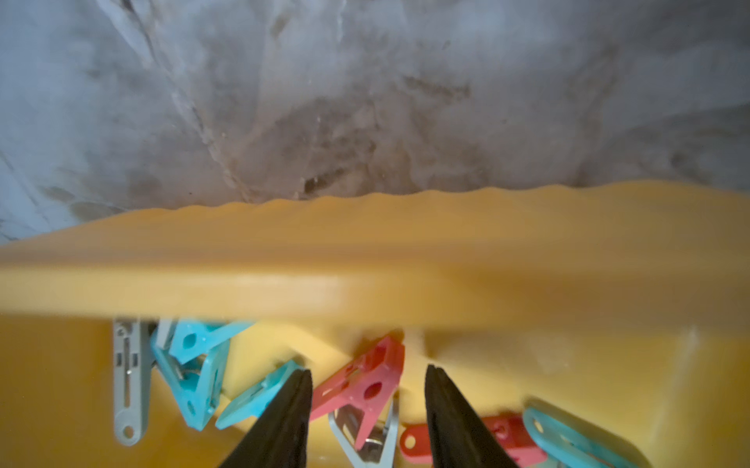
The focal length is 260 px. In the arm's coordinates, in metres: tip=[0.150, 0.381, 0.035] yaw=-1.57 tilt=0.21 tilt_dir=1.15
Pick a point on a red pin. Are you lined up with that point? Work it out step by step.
Red pin: pixel (365, 389)
Where the gripper would land: (371, 381)
Gap right in the picture: about -0.002 m
Gap up in the picture: about -0.003 m
Picture right, in the arm's axes = (cos(yaw), sin(yaw)) = (cos(-1.57), sin(-1.57)) = (0.001, -1.000)
Picture up, in the arm's axes = (-sin(yaw), cos(yaw)) = (1.000, 0.001)
Move = gap right * picture right + gap up * picture up = -0.002 * (0.001, -1.000) + (-0.003) * (1.000, 0.001) = (-0.003, 0.002) m
New position = tip + move = (0.150, 0.381) + (-0.003, 0.002) = (0.147, 0.383) m
Distance to move = sqrt((-0.003)^2 + 0.002^2) = 0.004 m
Lined up (within 0.02 m)? 0.004 < 0.02, so yes
